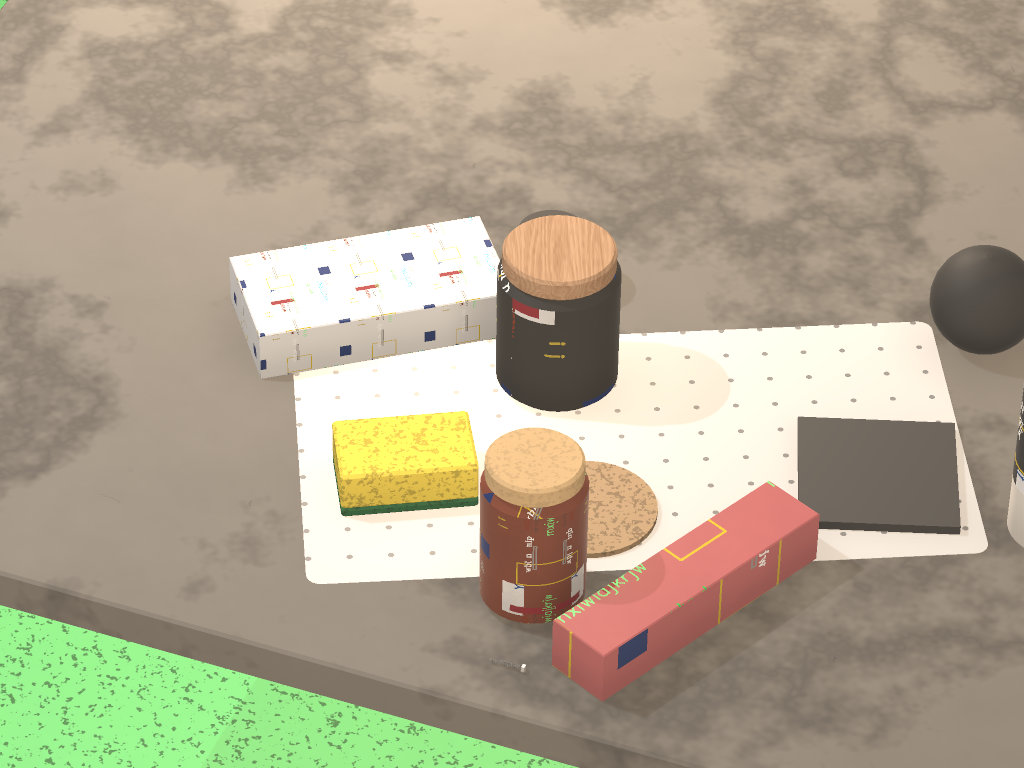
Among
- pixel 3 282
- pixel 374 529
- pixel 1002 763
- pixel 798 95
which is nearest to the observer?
pixel 1002 763

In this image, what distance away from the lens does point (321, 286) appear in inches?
102.51

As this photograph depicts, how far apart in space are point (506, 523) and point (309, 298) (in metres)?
0.305

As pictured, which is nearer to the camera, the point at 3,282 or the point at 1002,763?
the point at 1002,763

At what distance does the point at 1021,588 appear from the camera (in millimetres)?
2440

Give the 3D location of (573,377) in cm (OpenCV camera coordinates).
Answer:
(3.9, -0.4, 254.0)

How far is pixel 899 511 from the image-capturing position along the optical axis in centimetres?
248.4

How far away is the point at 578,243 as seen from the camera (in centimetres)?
252.6

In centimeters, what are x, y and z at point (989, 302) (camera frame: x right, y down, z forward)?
(31.0, -5.3, 256.6)

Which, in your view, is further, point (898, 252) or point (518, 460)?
point (898, 252)

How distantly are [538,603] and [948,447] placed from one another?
313 mm

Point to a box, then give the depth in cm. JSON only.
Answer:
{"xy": [366, 296], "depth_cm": 259.6}

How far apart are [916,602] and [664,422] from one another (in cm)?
22.6

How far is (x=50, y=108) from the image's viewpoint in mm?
2817

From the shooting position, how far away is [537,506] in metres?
2.344

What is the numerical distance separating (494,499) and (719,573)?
0.147 m

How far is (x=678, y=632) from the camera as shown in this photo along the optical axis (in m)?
2.381

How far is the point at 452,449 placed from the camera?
2.483 meters
